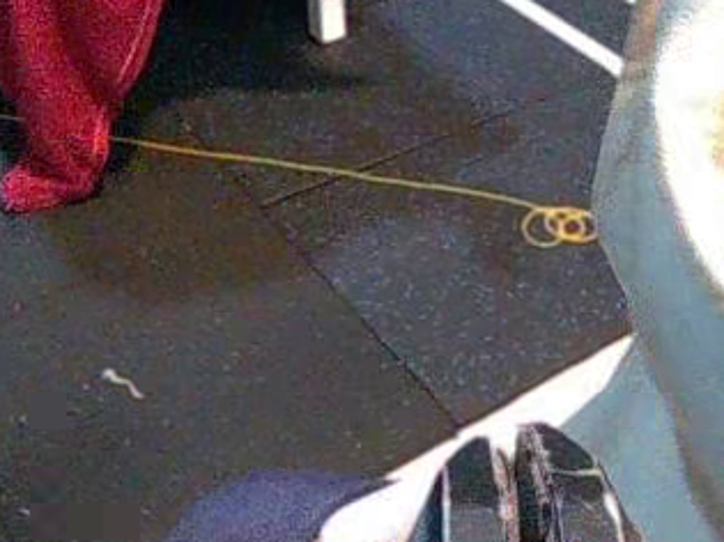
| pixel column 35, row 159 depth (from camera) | 133.1 centimeters |
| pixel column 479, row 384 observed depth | 108.6 centimeters |
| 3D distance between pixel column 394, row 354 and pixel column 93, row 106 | 53.4 centimeters |
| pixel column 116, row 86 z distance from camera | 124.8 centimeters |
